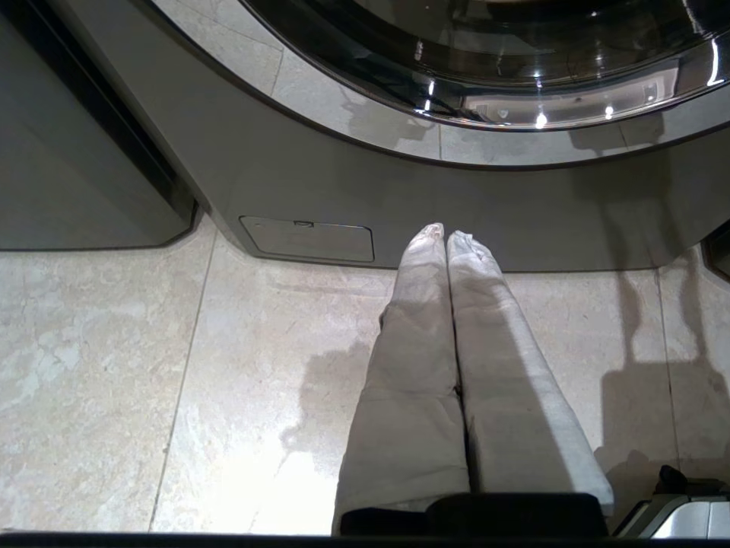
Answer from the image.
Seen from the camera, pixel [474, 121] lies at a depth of 39.7cm.
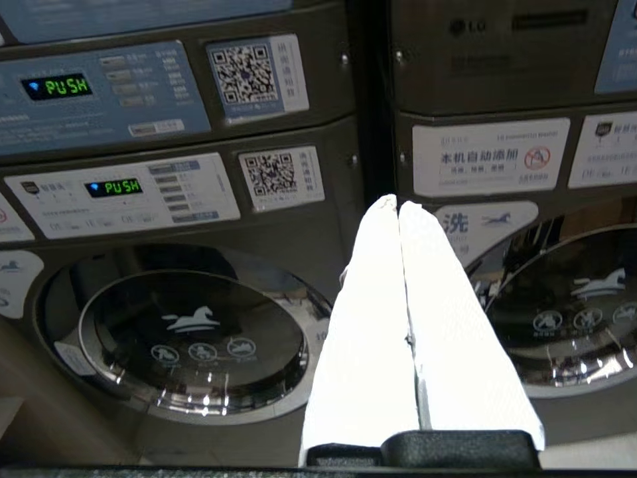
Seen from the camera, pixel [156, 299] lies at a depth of 79.9cm.
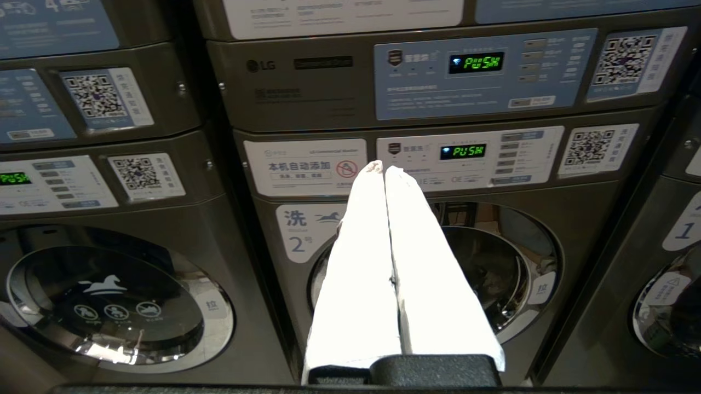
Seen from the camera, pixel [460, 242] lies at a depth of 72.7cm.
